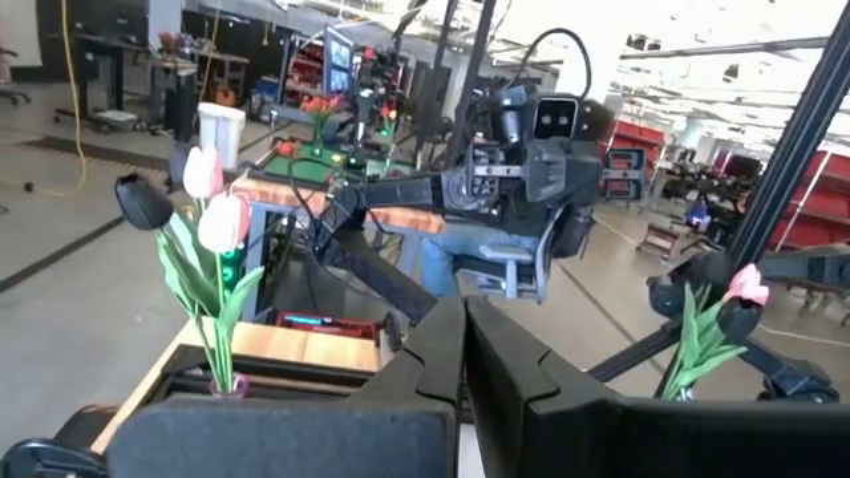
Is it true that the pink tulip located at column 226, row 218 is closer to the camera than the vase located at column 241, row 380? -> yes
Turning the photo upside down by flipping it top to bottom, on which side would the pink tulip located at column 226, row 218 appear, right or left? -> left
